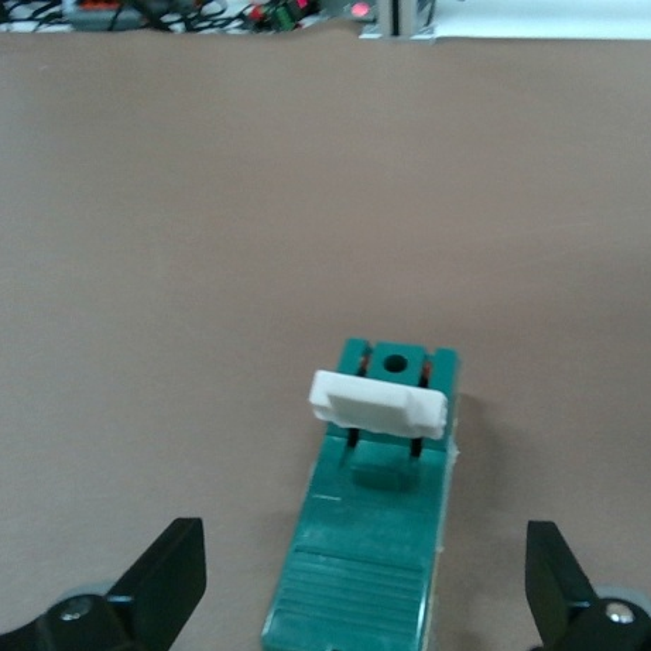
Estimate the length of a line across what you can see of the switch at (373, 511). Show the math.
Actual span ≈ 4.5 cm
Edge pixels: (302, 503), (445, 521)
Span in pixels = sqrt((445 - 302)^2 + (521 - 503)^2) = 144 px
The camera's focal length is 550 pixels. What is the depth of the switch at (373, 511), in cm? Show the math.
Distance from the camera = focal length * actual span / span in pixels = 550 * 4.5 / 144 = 17.2 cm
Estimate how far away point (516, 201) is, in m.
0.355
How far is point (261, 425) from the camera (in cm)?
23.2
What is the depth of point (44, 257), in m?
0.321
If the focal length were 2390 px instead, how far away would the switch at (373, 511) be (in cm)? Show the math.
Distance from the camera = focal length * actual span / span in pixels = 2390 * 4.5 / 144 = 74.7 cm
